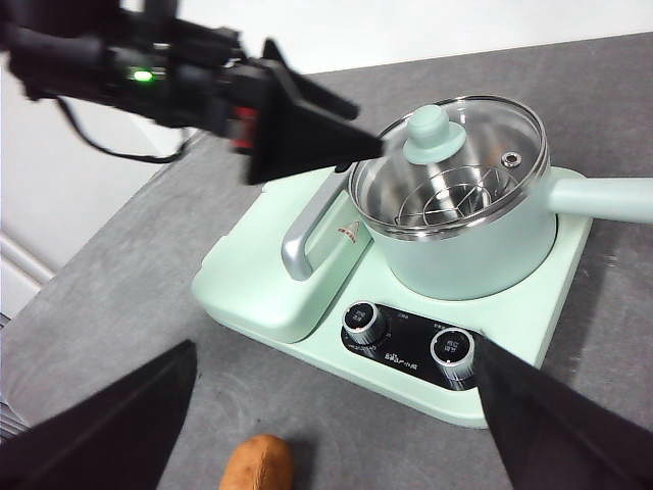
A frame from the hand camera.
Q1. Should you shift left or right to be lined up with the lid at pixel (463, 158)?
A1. right

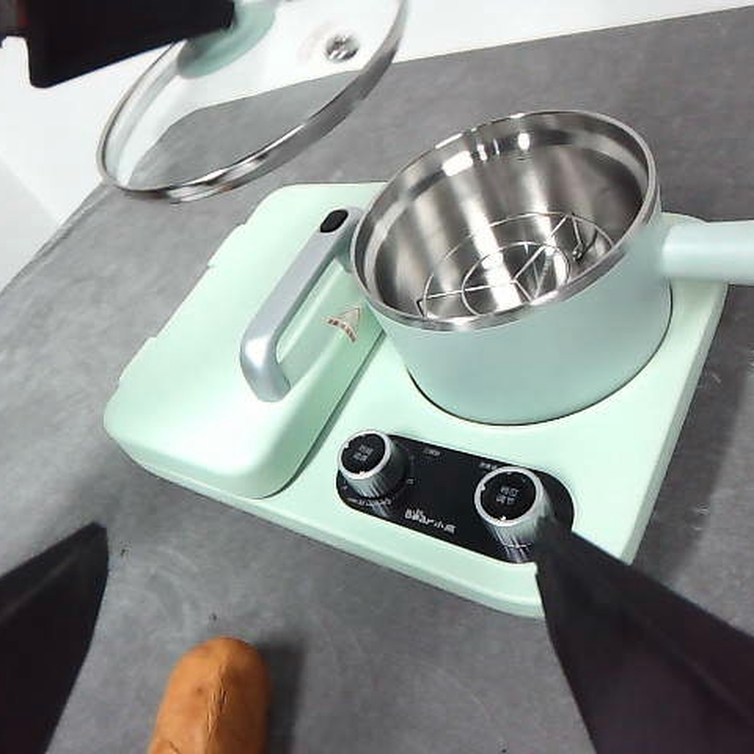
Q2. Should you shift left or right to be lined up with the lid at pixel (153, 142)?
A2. left

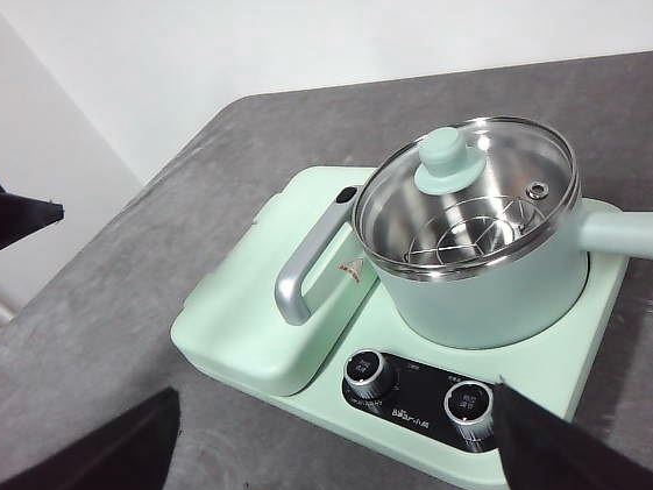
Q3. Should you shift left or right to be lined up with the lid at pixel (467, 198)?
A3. right

